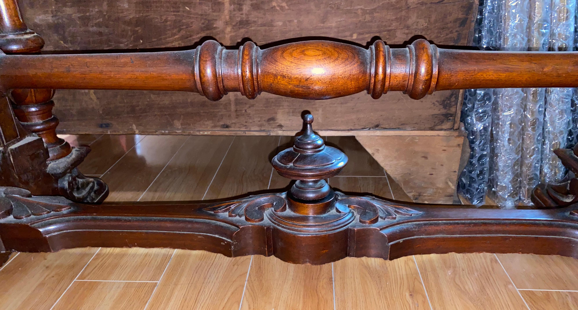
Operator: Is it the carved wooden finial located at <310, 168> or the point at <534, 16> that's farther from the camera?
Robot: the point at <534, 16>
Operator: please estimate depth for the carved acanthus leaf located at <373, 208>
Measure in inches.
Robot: about 29.8 in
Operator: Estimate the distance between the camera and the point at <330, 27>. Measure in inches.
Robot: about 36.8 in
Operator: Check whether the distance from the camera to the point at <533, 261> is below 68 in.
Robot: yep
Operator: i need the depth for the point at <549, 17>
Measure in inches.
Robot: about 36.2 in
